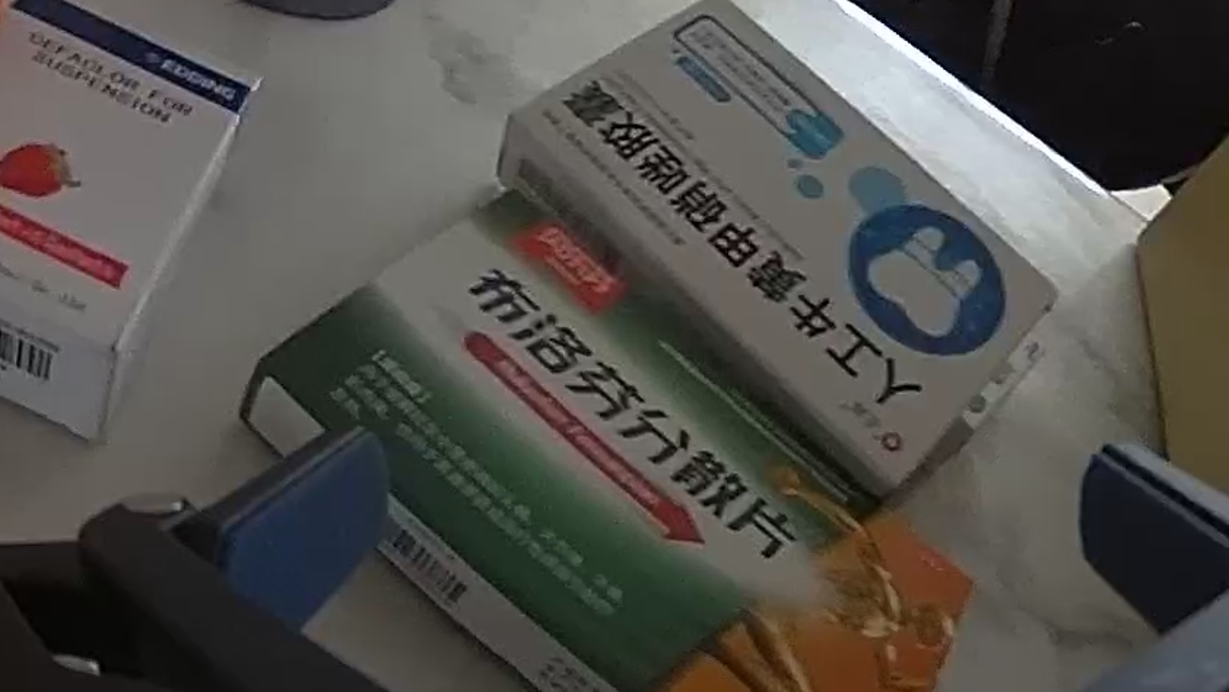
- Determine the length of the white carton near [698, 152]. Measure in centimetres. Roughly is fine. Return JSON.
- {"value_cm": 13}
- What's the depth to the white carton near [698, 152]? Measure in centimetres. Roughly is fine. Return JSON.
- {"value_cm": 28}
